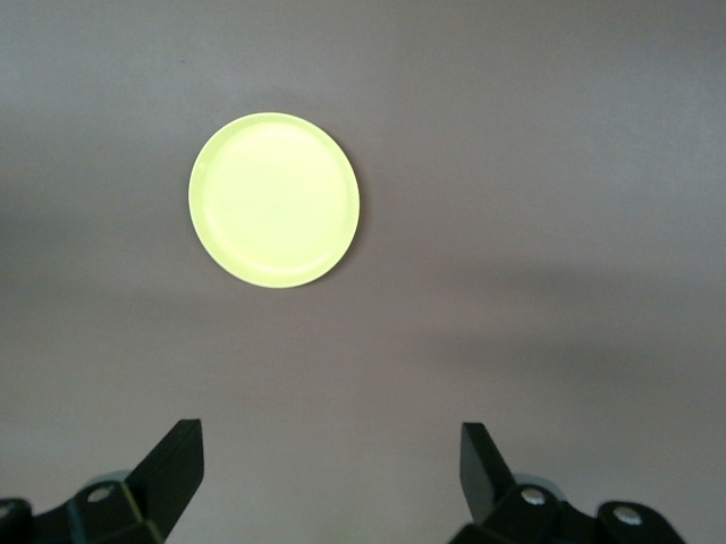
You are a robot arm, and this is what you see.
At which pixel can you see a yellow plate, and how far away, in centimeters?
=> (x=272, y=198), 48 cm
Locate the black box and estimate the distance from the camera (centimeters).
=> There isn't a black box in this view.
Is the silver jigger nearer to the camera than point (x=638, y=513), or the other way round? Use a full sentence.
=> I'd need a view that shows the silver jigger, and this one doesn't.
